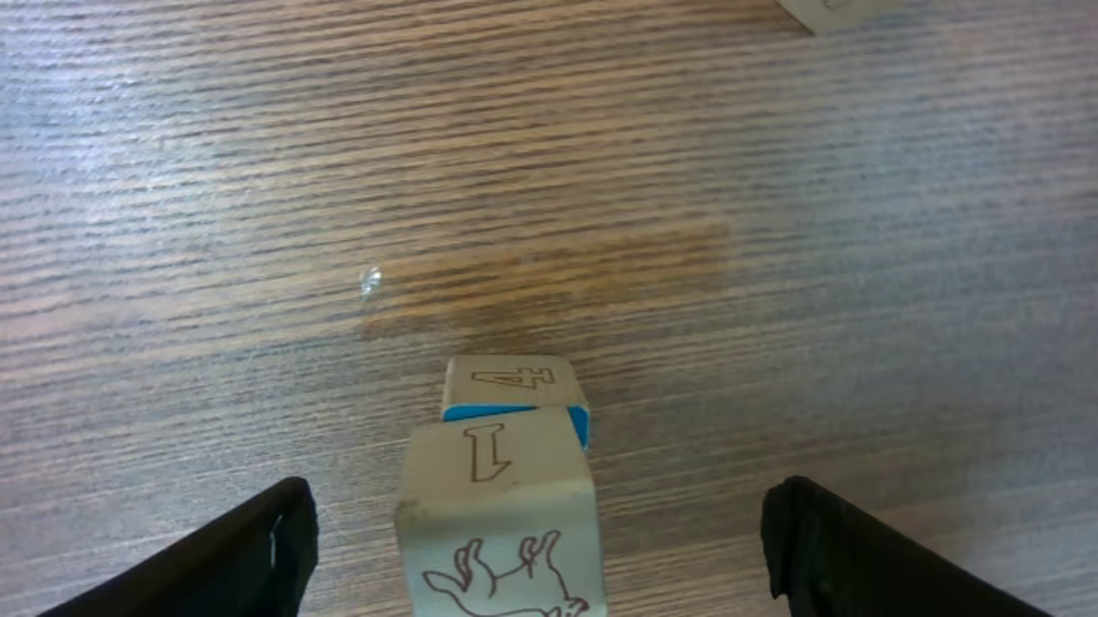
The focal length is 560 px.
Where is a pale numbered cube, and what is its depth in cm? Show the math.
Pixel: (498, 511)
Opposite edges: (396, 531), (596, 509)
Size in pixels = √((596 − 396)² + (531 − 509)²) = 201 px
Actual size ≈ 3.0 cm
Distance from the camera = focal length × actual size ÷ size in pixels = 560 × 3.0 ÷ 201 = 8.4 cm
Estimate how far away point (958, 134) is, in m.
0.140
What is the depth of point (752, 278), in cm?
14.3
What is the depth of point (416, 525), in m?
0.083
